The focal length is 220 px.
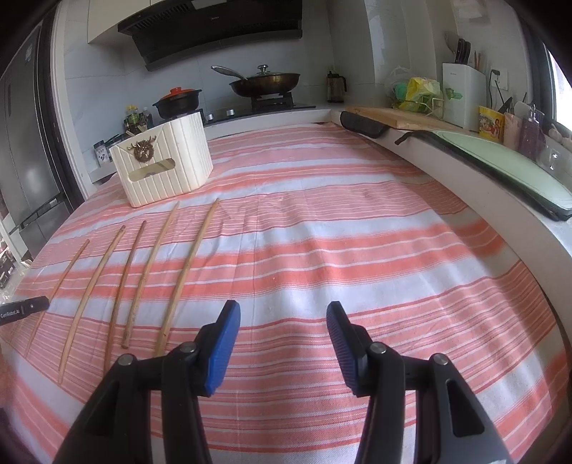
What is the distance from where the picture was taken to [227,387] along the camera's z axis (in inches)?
4.22

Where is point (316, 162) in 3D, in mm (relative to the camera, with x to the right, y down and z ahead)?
(57, -143, 352)

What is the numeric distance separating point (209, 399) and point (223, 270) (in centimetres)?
11.0

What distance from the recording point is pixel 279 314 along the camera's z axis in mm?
143

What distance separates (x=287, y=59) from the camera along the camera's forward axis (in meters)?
0.905

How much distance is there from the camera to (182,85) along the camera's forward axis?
923mm

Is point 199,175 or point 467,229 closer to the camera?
point 467,229

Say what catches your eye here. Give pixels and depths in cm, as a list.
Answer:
- holder (164,168): 30.0 cm

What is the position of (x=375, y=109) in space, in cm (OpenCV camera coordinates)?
(24.8, -36.7, 46.6)

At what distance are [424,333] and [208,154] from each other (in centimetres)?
43.2

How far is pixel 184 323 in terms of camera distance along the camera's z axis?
14.6cm

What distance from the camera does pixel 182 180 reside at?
0.318 meters

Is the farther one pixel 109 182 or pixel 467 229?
pixel 109 182

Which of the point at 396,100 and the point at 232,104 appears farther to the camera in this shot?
the point at 232,104

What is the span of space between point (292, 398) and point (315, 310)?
0.062 m

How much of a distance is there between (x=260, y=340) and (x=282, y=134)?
0.591 meters

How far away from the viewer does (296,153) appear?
39.8 centimetres

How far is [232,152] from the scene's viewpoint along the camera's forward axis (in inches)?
19.11
